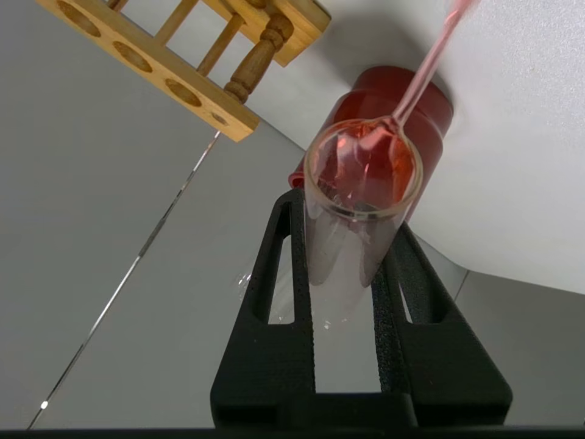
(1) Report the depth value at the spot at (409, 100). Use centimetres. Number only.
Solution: 23.4
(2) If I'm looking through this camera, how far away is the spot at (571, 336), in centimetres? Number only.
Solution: 71.8
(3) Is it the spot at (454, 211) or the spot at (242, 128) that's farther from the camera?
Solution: spot at (454, 211)
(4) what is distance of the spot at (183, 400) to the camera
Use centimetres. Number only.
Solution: 44.2
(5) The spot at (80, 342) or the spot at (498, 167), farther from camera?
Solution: spot at (80, 342)
